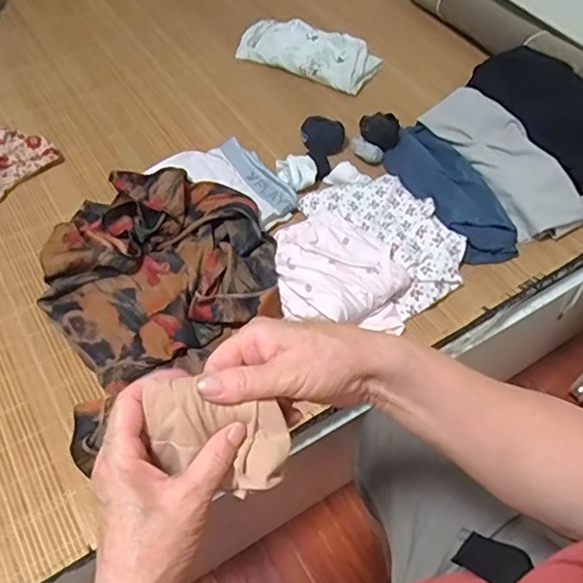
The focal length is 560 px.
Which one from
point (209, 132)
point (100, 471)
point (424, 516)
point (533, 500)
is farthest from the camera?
point (209, 132)

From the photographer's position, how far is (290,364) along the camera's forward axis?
34.9 centimetres

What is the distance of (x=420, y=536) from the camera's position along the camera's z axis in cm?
56.7

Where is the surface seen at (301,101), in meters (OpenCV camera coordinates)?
(0.021, -0.384, 1.126)

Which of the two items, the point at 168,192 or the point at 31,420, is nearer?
the point at 31,420

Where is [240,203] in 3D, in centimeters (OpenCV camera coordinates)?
(-7.7, -13.4, 85.1)

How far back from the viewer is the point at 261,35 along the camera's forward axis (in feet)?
3.883

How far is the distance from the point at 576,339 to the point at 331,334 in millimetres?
1095

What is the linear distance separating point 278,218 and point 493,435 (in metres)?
0.611

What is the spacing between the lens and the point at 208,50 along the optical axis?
1205 millimetres

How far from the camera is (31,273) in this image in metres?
0.850

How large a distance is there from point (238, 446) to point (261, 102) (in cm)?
90.1

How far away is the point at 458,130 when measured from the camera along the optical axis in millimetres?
1003

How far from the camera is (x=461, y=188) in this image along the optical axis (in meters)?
0.932

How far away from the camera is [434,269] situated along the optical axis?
2.755ft

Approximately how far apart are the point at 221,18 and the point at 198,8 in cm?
8.0

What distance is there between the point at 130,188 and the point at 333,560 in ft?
2.451

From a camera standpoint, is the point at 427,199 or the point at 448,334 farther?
the point at 427,199

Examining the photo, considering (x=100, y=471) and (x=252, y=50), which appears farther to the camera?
(x=252, y=50)

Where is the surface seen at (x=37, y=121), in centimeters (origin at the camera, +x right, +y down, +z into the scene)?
(-48.0, -32.2, 105.7)

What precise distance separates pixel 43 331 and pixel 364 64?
2.673 feet

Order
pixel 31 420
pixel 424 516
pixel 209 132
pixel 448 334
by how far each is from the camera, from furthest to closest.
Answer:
pixel 209 132, pixel 448 334, pixel 31 420, pixel 424 516

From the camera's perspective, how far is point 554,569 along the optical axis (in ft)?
0.950
